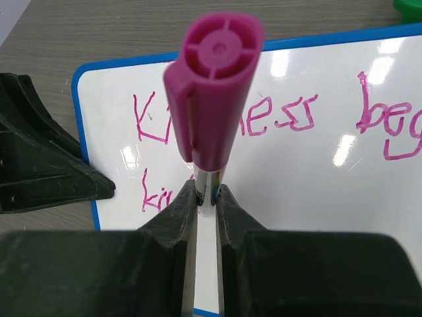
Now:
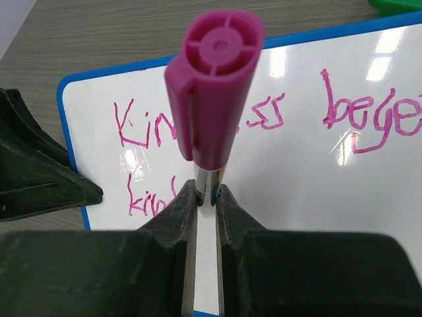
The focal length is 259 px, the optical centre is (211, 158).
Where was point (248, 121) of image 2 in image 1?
[276, 122]
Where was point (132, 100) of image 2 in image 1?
[153, 92]
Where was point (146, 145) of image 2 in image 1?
[165, 140]
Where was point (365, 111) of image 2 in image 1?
[402, 117]
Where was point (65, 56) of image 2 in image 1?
[71, 44]
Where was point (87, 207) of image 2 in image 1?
[97, 202]
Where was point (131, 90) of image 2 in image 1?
[153, 83]
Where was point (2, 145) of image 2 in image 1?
[15, 134]
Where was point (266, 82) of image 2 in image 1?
[297, 82]
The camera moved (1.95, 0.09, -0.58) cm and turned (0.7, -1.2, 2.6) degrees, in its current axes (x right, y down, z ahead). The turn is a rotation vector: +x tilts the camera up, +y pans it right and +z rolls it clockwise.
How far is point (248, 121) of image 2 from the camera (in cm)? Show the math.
Same point in image 1: (276, 122)
Lens distortion: small
With the camera's turn undone = (276, 122) rotated by (-0.7, 1.2, -2.6) degrees = (280, 122)
Shift in x = 280 - 248 = 32 px
Pixels from centre = 280 - 211 = 69 px
Depth = (focal length * move right - pixels from centre * move ahead) / shift = (259 * 1.95 - 69 * (-0.58)) / 32 = (505.05 - (-40.02)) / 32 = 545.07 / 32 = 17.0 cm
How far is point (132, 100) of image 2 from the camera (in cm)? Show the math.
Same point in image 1: (153, 92)
Lens distortion: small
With the camera's turn undone = (153, 92) rotated by (-0.7, 1.2, -2.6) degrees = (156, 98)
Shift in x = 156 - 132 = 24 px
Pixels from centre = 156 - 211 = -55 px
Depth = (focal length * move right - pixels from centre * move ahead) / shift = (259 * 1.95 - (-55) * (-0.58)) / 24 = (505.05 - 31.9) / 24 = 473.15 / 24 = 19.7 cm
